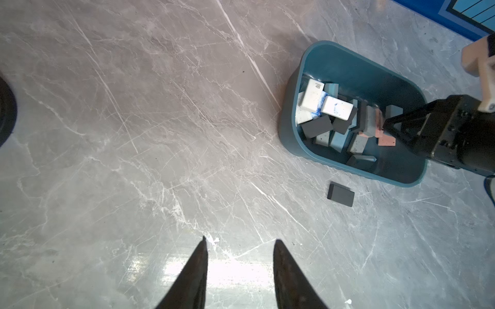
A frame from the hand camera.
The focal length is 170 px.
Relative to the shallow teal plastic storage box at x=368, y=83, the gripper is on the left.
From the camera's view, the hand is located, with respect to the white eraser at x=336, y=107, on the left.
The correct sideways move for the gripper to line up with the black eraser at x=318, y=126 is to the right.
Direction to move the gripper sideways, away from the dark brown rectangular eraser at x=341, y=195: left.
The shallow teal plastic storage box at x=368, y=83 is the target; the vertical direction the dark brown rectangular eraser at x=341, y=195 needs to travel in the image is up.
